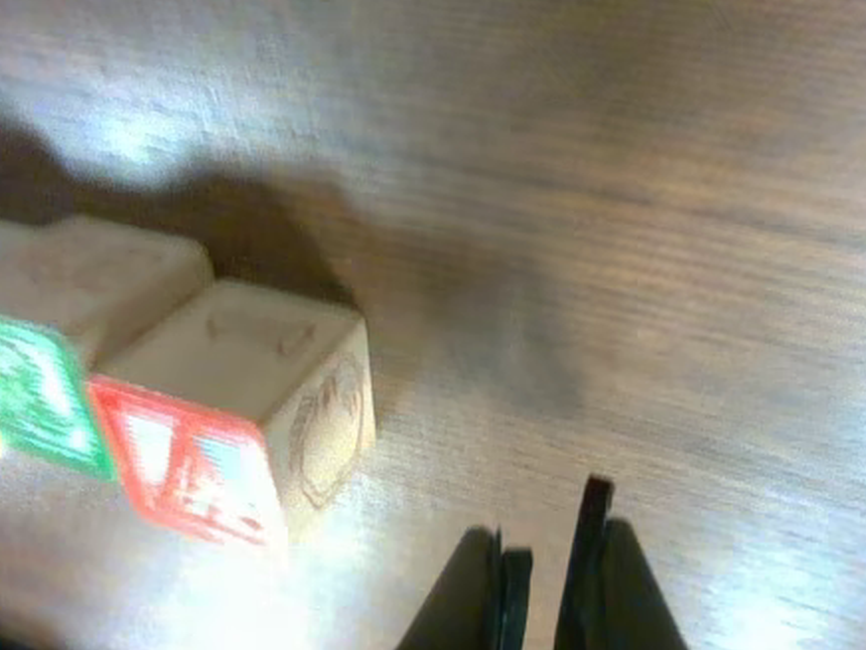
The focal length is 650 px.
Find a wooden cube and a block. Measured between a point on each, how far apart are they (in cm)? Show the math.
Wooden cube: at (98, 279), depth ≈ 10.4 cm
Block: at (257, 356), depth ≈ 9.9 cm
Difference in the image plane ≈ 3.0 cm
Depth difference = 10.4 − 9.9 = 0.5 cm
Distance = √(difference in the image plane² + depth difference²) = √(3.0² + 0.5²) = 3.0 cm
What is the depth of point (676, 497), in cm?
11.1
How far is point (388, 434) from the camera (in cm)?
12.6
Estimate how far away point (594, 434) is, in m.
0.109
